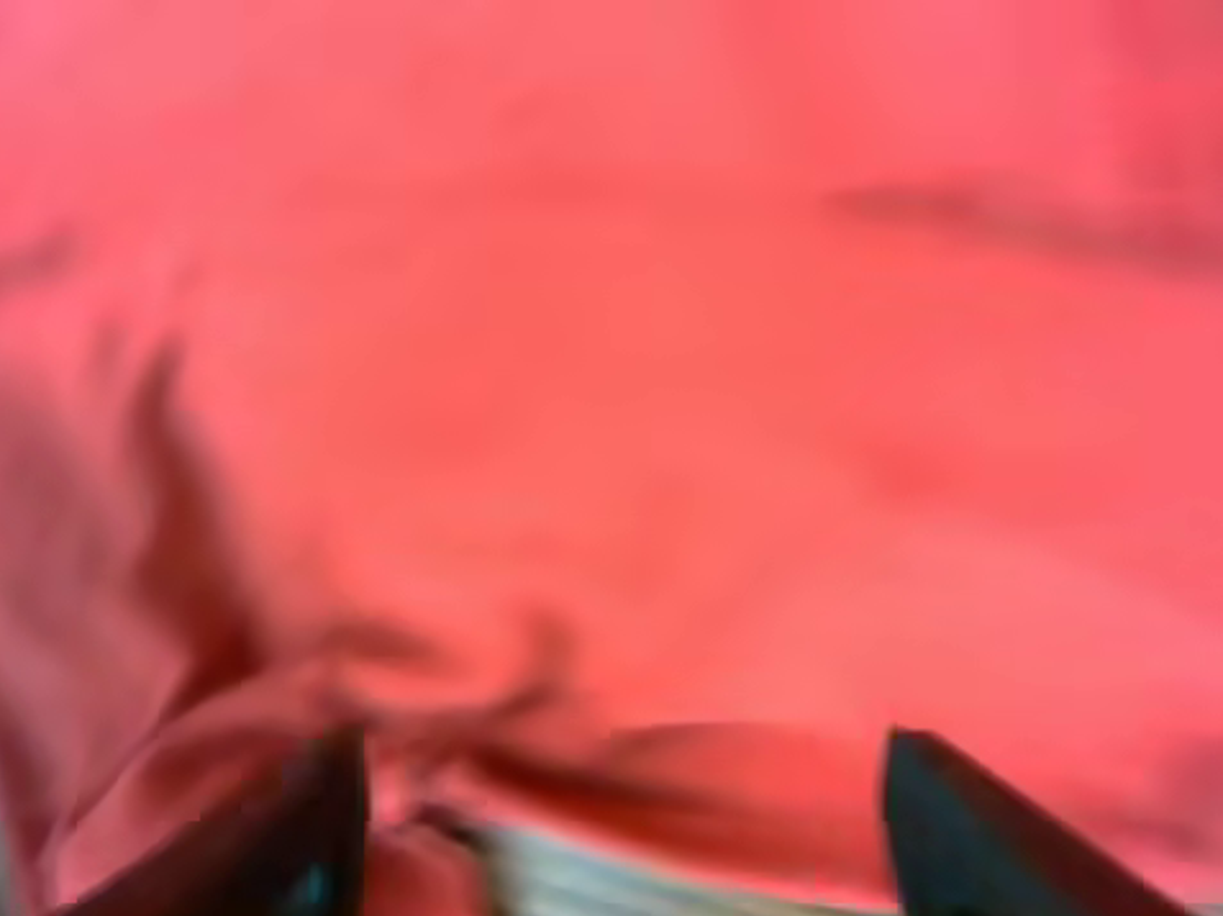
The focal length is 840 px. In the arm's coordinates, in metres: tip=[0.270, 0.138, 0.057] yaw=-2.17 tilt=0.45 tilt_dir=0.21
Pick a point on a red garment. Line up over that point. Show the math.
Red garment: at (678, 334)
Spot straight below the gripper: (766, 595)
Gap right in the image ≈ -0.019 m
Gap up in the image ≈ 0.050 m
Image right, in the arm's axes = (cos(yaw), sin(yaw)) = (cos(-2.17), sin(-2.17)) = (-0.564, -0.826)
Image up, in the arm's axes = (-sin(yaw), cos(yaw)) = (0.826, -0.564)
Move = gap right × image right + gap up × image up = -0.019 × (-0.564, -0.826) + 0.050 × (0.826, -0.564) = (0.052, -0.013) m
New position = tip + move = (0.270, 0.138) + (0.052, -0.013) = (0.322, 0.125) m
Length of the move = √(0.052² + (-0.013)²) = 0.054 m
Lined up to begin with (within 0.02 m)? 0.054 ≥ 0.02, so no
